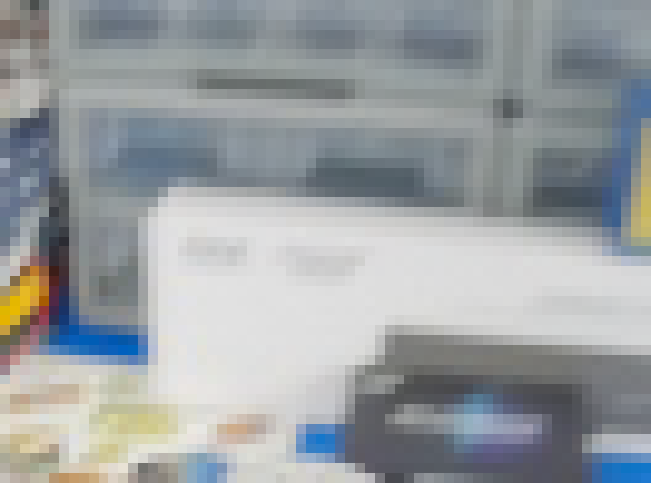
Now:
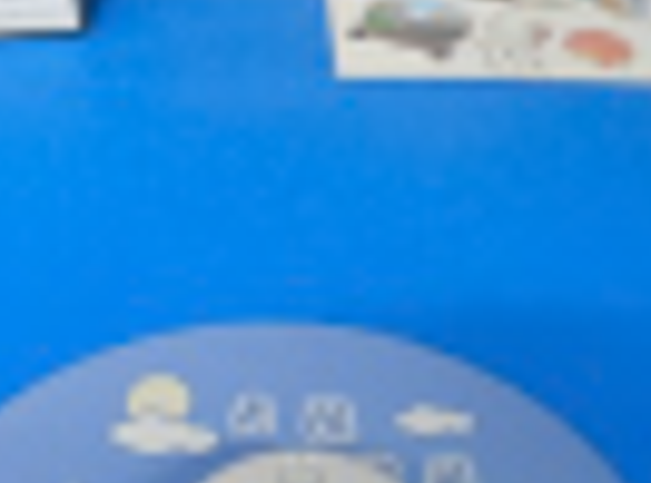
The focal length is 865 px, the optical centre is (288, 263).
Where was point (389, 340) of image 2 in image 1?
out of view
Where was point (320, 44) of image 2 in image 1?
out of view
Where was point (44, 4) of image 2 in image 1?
out of view
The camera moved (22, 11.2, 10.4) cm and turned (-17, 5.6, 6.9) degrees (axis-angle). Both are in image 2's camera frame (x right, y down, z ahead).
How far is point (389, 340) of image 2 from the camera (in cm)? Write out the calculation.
Same point in image 1: out of view, so can't triangulate
Estimated depth ≈ 25.7 cm
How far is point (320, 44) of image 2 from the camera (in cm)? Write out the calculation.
Same point in image 1: out of view, so can't triangulate
Estimated depth ≈ 37.9 cm
